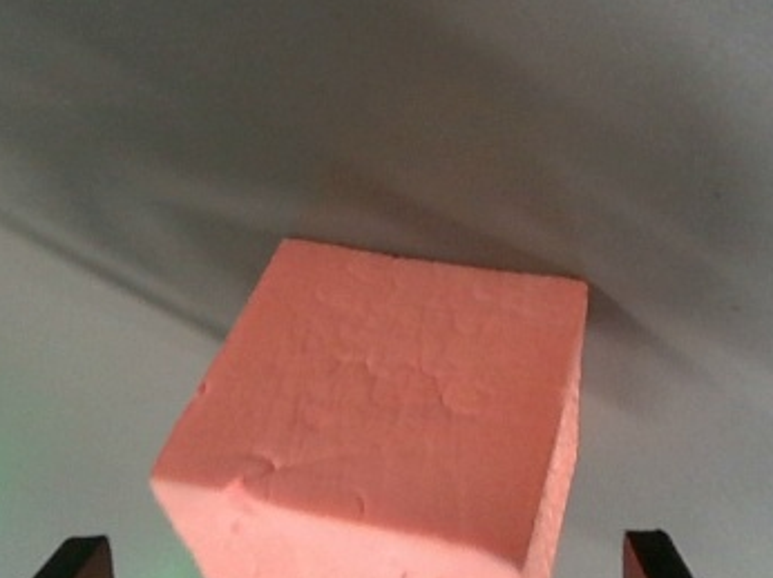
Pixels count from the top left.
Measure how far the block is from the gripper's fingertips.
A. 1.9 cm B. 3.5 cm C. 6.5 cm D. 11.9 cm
B. 3.5 cm
